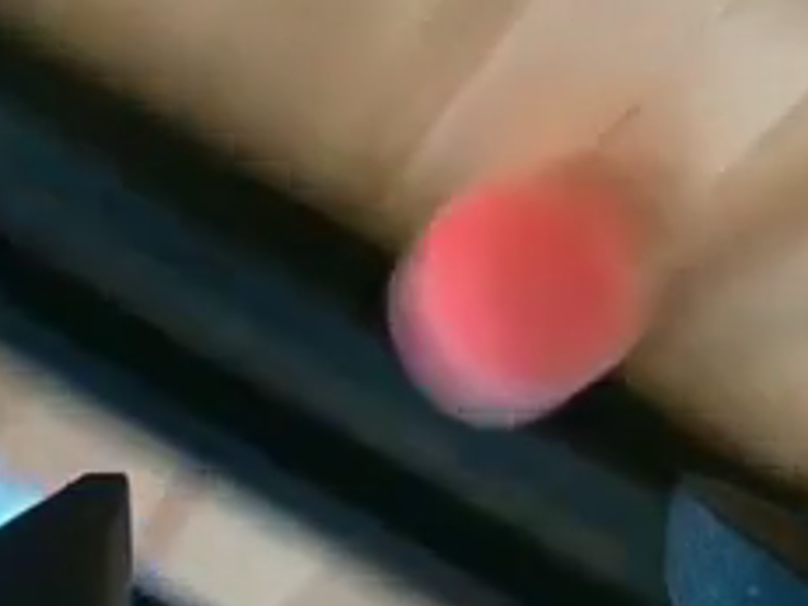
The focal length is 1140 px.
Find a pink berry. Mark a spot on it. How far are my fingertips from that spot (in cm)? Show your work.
Where the fingertips would meet: pixel (405, 525), depth: about 11.0 cm
Pink berry: pixel (515, 288), depth: about 14.6 cm
Ahead = object depth - fingertip depth = 14.6 - 11.0 = 3.6 cm
Right of the fingertips: about 1.8 cm
Down from the fingertips: about -2.4 cm
Total distance = sqrt(ahead^2 + right^2 + down^2) = sqrt(3.6^2 + 1.8^2 + (-2.4)^2) = 4.7 cm
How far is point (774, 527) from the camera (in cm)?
9.2
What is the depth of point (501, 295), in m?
0.146
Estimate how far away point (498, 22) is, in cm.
14.3
